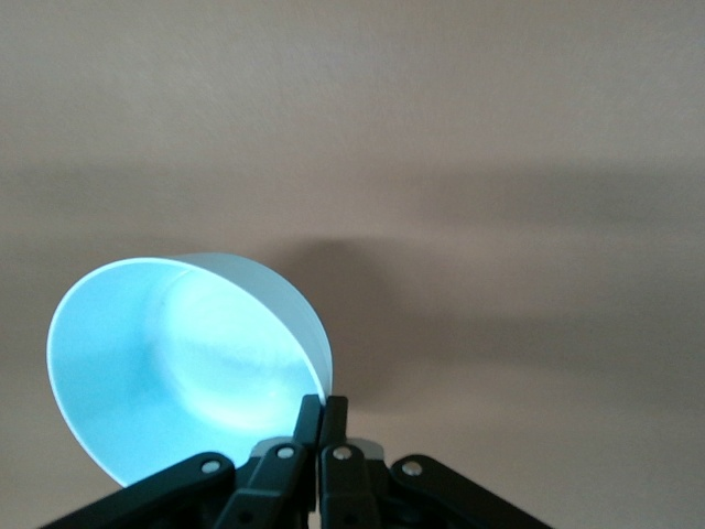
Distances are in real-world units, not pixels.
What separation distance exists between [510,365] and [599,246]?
8.8cm

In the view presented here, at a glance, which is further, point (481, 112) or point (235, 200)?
point (235, 200)

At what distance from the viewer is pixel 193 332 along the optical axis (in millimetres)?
191

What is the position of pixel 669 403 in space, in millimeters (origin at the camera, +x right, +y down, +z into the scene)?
(194, 85, 261)

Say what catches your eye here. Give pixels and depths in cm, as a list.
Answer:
- blue bowl (175, 370): 19.6 cm

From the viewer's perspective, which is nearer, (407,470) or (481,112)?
(407,470)

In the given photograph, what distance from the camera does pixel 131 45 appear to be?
0.23m

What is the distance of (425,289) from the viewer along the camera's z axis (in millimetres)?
257

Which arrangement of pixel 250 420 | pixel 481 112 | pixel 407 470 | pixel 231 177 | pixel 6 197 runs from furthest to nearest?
1. pixel 6 197
2. pixel 231 177
3. pixel 481 112
4. pixel 250 420
5. pixel 407 470

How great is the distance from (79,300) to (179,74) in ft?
0.47

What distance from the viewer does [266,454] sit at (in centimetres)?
11.8

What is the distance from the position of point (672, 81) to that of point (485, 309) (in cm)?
14.9

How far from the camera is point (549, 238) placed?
24.0cm

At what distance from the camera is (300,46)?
8.86 inches

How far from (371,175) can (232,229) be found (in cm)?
9.1

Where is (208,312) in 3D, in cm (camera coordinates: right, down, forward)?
(-6.5, 2.0, 18.8)

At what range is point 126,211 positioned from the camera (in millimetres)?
265

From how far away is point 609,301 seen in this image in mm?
246
